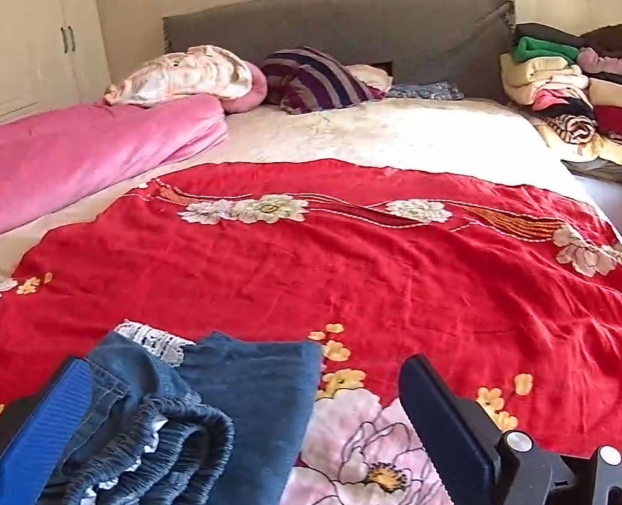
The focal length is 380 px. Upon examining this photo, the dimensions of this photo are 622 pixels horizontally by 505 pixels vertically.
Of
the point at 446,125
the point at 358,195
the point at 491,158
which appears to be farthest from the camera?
the point at 446,125

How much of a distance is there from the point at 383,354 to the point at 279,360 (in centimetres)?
9.6

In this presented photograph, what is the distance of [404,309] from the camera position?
0.367 metres

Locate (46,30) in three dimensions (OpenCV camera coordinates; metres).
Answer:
(-1.742, -1.584, 1.859)

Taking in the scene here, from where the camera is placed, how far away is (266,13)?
1.902 metres

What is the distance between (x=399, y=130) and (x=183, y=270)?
2.811ft

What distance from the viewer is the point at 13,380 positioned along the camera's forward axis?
273 mm

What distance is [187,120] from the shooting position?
3.255ft

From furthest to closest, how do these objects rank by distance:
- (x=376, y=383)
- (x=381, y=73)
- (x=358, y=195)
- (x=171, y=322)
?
(x=381, y=73)
(x=358, y=195)
(x=171, y=322)
(x=376, y=383)

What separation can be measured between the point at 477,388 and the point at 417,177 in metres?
0.481

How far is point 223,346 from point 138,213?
39.8 cm

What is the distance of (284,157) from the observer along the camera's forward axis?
904 millimetres

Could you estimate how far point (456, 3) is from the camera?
1.593m

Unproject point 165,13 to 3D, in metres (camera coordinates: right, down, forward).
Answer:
(-0.941, -1.701, 2.176)

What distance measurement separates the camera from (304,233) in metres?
0.500

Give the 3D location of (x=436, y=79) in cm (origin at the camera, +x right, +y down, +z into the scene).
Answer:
(68.2, -88.0, 178.1)

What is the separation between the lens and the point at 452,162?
78.9 centimetres

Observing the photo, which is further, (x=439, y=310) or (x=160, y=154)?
(x=160, y=154)

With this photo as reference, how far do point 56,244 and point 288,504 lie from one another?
49.6 cm

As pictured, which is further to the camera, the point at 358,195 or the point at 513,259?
the point at 358,195

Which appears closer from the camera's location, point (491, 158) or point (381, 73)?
point (491, 158)

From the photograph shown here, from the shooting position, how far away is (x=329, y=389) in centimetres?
27.8

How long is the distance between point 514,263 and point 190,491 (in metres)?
0.379
